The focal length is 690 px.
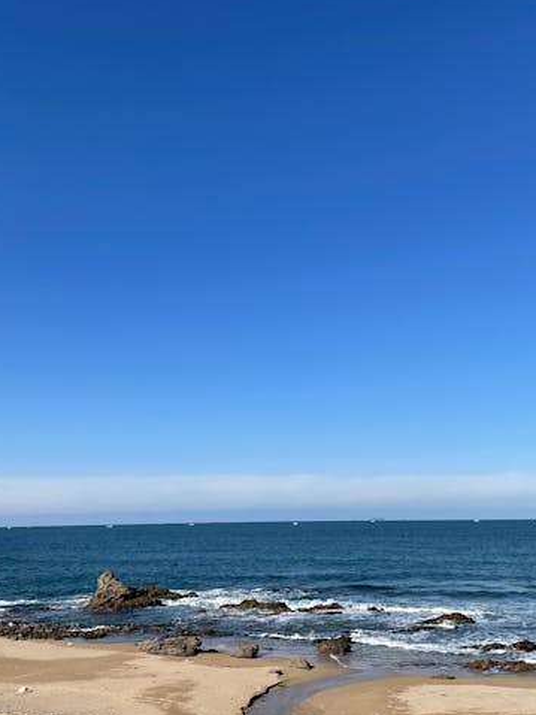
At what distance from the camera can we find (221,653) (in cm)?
3938

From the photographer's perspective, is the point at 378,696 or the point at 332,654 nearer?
the point at 378,696

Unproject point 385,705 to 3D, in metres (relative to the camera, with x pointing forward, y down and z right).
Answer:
(27.26, 13.63, 4.64)

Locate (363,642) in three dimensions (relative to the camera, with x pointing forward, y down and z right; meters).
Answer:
(41.69, 17.12, 5.76)

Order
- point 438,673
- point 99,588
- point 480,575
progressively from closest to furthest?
point 438,673
point 99,588
point 480,575

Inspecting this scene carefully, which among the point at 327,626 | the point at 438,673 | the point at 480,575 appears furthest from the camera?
the point at 480,575

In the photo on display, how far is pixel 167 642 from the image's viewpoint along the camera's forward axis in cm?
3989

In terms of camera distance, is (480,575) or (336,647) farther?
(480,575)

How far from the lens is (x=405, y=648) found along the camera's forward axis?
39847mm

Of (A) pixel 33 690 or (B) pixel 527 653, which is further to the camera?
(B) pixel 527 653

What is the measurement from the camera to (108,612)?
187ft

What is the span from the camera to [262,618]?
51969 millimetres

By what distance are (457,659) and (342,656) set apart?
6.12m

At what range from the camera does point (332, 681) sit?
32101 mm

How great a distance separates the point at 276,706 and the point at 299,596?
3677cm

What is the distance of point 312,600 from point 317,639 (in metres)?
18.6

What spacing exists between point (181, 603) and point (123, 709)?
3536 centimetres

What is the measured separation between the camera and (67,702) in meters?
27.6

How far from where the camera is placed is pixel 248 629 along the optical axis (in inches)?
1877

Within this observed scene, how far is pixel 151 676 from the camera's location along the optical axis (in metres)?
33.0

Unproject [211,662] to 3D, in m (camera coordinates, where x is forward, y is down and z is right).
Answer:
(36.65, 15.92, -2.92)

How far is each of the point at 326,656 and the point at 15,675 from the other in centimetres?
1579

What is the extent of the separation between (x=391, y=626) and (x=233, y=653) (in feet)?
43.8
